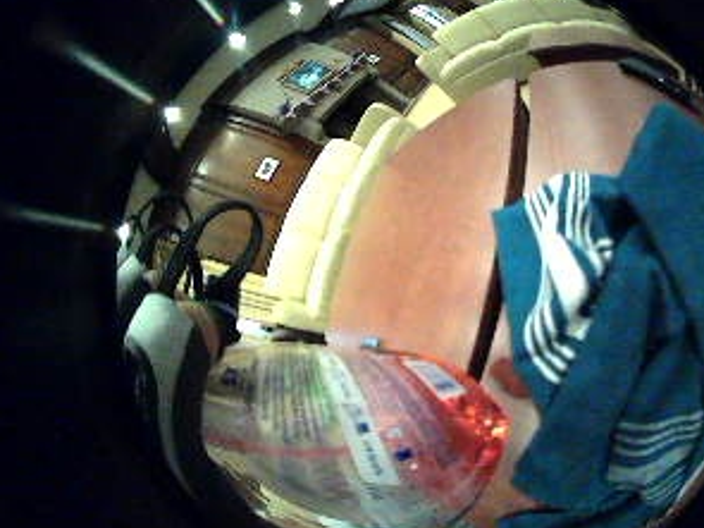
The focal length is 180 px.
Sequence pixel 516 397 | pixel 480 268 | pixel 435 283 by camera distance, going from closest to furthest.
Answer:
pixel 516 397 → pixel 480 268 → pixel 435 283

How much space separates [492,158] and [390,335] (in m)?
0.28

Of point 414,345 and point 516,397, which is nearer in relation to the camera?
point 516,397

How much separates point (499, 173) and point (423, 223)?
5.31 inches

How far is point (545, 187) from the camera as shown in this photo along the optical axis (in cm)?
8.7

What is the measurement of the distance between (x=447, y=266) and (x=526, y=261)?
93mm

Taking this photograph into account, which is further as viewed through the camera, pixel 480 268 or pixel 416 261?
pixel 416 261

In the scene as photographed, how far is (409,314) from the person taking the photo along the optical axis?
22.6 centimetres

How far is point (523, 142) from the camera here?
0.448 feet

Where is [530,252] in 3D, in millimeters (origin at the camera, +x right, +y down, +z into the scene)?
(134, -12, 93)

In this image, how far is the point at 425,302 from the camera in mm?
202

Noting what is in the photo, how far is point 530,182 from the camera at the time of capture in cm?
11.6

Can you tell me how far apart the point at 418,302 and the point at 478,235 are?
0.360 feet

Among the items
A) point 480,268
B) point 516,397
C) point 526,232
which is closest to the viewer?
point 516,397

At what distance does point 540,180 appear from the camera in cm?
10.5

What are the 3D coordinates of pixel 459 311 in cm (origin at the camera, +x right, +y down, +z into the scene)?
(10.1, 4.6, 14.9)

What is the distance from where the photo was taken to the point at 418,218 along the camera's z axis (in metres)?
0.28

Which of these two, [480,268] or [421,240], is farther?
[421,240]

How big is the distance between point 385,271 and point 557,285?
27.7cm

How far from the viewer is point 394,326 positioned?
25.0 cm

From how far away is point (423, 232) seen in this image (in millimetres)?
252

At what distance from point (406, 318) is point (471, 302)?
0.339 feet

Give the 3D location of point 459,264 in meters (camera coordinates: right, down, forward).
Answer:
(0.112, -0.001, 0.168)
